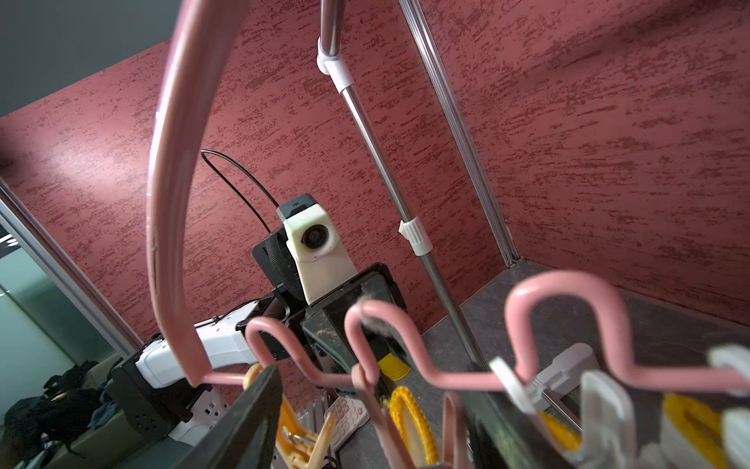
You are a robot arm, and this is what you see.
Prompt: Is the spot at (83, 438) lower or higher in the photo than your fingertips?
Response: lower

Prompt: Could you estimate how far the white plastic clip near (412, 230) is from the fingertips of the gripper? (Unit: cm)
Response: 29.0 centimetres

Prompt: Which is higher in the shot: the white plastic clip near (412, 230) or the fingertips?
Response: the white plastic clip near (412, 230)

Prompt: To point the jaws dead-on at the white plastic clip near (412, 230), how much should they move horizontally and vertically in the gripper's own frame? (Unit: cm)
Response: right 5.7 centimetres, then down 8.1 centimetres

